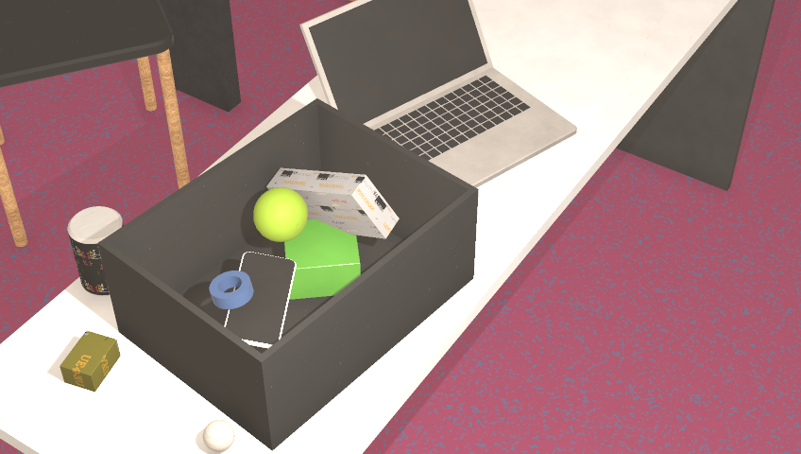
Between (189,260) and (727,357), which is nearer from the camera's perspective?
(189,260)

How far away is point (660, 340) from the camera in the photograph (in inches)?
100.83

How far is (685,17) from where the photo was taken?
7.341ft

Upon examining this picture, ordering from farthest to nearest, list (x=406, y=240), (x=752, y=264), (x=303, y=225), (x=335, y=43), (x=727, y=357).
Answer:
1. (x=752, y=264)
2. (x=727, y=357)
3. (x=335, y=43)
4. (x=303, y=225)
5. (x=406, y=240)

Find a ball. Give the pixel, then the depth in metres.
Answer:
[218,435], 1.518 metres

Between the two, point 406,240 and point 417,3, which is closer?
point 406,240

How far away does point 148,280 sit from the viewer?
5.001 feet

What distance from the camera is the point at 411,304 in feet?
5.41

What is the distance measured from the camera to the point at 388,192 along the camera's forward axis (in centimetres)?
177.6

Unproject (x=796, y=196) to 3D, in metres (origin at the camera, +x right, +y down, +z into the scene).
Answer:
(0.924, -0.072, 2.882)

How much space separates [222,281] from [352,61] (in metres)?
0.50

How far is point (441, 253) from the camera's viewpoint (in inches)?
64.95

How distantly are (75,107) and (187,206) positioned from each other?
1.59 m

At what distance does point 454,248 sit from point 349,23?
47.6 cm

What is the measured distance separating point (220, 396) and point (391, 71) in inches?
26.56

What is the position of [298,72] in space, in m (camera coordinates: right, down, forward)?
(-0.266, -0.405, 3.238)

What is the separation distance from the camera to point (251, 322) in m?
1.60

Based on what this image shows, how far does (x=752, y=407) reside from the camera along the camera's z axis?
243.3 cm
